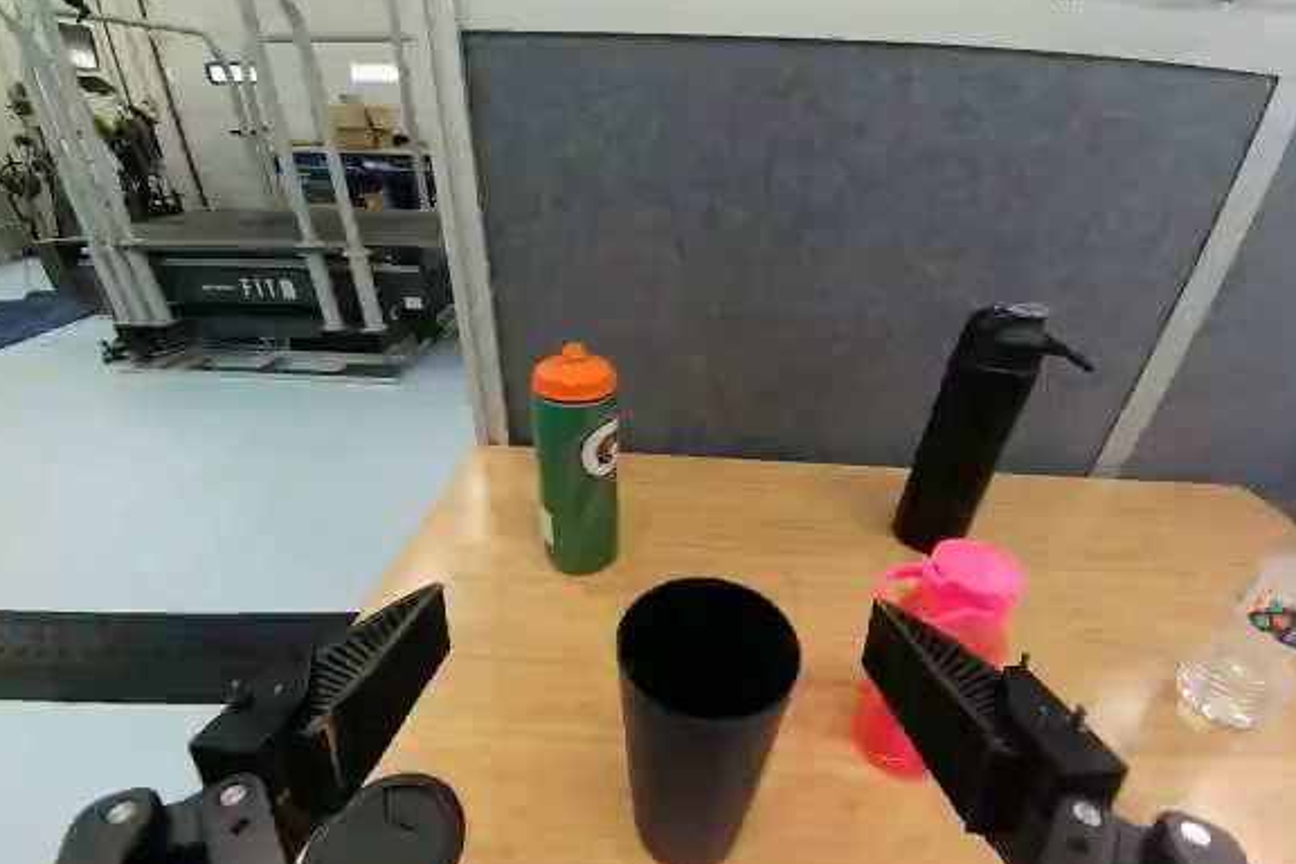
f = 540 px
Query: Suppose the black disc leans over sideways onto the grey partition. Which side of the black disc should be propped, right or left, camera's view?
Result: right
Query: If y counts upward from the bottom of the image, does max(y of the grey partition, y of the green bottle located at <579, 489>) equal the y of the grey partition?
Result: yes
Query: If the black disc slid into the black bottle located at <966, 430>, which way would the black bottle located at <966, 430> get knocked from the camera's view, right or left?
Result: right
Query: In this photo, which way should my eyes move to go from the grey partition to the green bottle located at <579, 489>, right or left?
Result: left
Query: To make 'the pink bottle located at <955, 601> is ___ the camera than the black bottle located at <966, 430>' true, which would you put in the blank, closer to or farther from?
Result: closer to
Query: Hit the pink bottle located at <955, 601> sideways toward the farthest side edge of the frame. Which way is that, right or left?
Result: left
